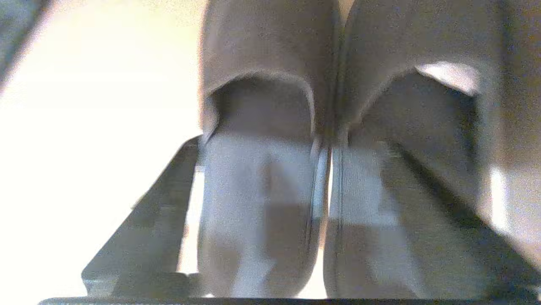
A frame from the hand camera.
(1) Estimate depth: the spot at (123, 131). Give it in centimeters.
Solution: 21.4 centimeters
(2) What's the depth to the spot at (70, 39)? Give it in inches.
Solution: 9.7 inches
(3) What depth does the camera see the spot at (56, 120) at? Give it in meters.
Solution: 0.227 meters
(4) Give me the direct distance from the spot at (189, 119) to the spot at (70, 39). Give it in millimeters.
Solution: 149 millimeters
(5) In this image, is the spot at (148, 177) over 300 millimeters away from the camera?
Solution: no
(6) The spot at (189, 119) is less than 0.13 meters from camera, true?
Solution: no
